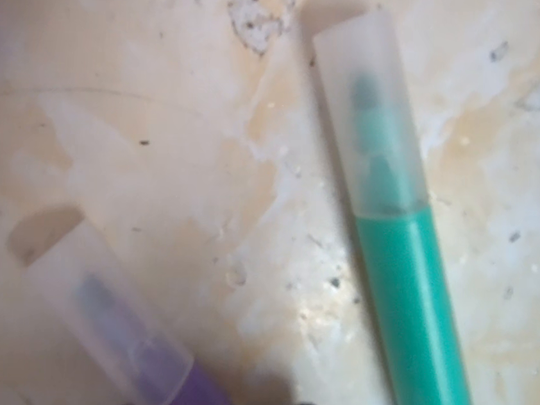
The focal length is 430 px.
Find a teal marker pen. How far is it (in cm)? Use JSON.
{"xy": [433, 392], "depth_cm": 8.8}
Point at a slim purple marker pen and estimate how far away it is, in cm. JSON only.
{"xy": [74, 269], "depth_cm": 9.1}
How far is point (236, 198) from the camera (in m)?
0.093
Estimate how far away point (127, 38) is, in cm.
8.7
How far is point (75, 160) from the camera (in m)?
0.089
